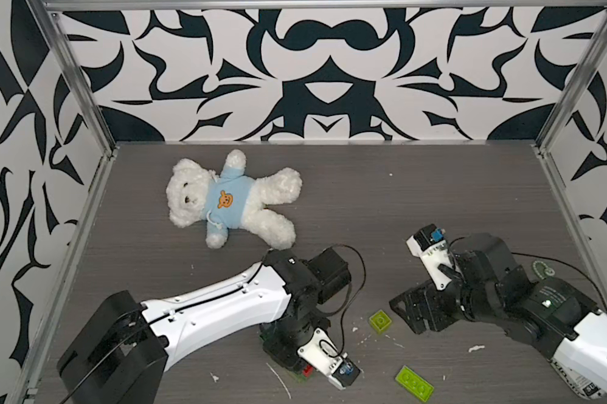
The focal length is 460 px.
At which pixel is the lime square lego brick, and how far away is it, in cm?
(380, 321), 90.2 cm
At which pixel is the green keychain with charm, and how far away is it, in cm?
(541, 270), 99.8 cm
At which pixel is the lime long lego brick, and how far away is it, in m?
(412, 381), 0.842 m
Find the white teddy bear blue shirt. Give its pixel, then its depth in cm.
(223, 200), 100.9 cm
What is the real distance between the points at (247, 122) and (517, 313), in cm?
85.6
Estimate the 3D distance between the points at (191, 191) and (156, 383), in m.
0.593
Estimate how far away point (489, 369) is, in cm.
86.4
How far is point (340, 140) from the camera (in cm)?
126.4
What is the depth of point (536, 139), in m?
1.272
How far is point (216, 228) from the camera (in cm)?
100.9
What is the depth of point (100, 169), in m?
1.242
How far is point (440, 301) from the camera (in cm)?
67.3
